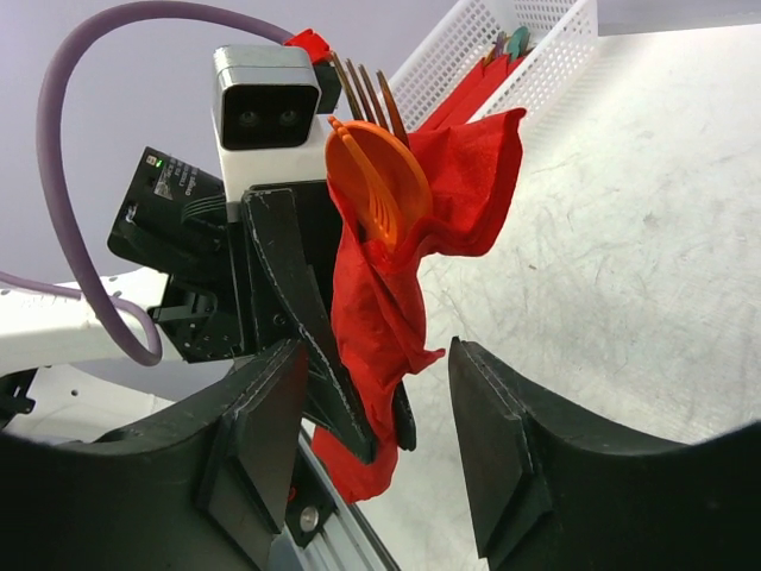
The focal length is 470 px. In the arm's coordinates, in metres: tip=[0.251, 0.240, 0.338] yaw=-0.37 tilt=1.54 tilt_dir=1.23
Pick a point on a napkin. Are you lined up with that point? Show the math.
Napkin: pixel (400, 296)
Going straight down, the gripper lands at: (408, 367)
Gap right in the image ≈ 0.011 m
Gap up in the image ≈ 0.014 m
Image right, in the arm's axes = (cos(yaw), sin(yaw)) = (cos(-0.37), sin(-0.37)) = (0.932, -0.362)
Image up, in the arm's axes = (-sin(yaw), cos(yaw)) = (0.362, 0.932)
Move = gap right * image right + gap up * image up = 0.011 * (0.932, -0.362) + 0.014 * (0.362, 0.932) = (0.015, 0.009) m
New position = tip + move = (0.251, 0.240) + (0.015, 0.009) = (0.266, 0.249) m
Distance to move = sqrt(0.015^2 + 0.009^2) = 0.017 m
Lined up (within 0.02 m)? 0.017 < 0.02, so yes
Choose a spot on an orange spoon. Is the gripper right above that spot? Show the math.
Orange spoon: pixel (379, 190)
Going straight down, the gripper lands at: (408, 367)
Gap right in the image ≈ 0.026 m, ignoring height (the point only appears left of the landing spot because of the viewpoint)
Gap up in the image ≈ 0.030 m
Image right, in the arm's axes = (cos(yaw), sin(yaw)) = (cos(-0.37), sin(-0.37)) = (0.932, -0.362)
Image up, in the arm's axes = (-sin(yaw), cos(yaw)) = (0.362, 0.932)
Move = gap right * image right + gap up * image up = 0.026 * (0.932, -0.362) + 0.030 * (0.362, 0.932) = (0.035, 0.019) m
New position = tip + move = (0.251, 0.240) + (0.035, 0.019) = (0.286, 0.259) m
Distance to move = sqrt(0.035^2 + 0.019^2) = 0.040 m
Lined up (within 0.02 m)? 0.040 >= 0.02, so no
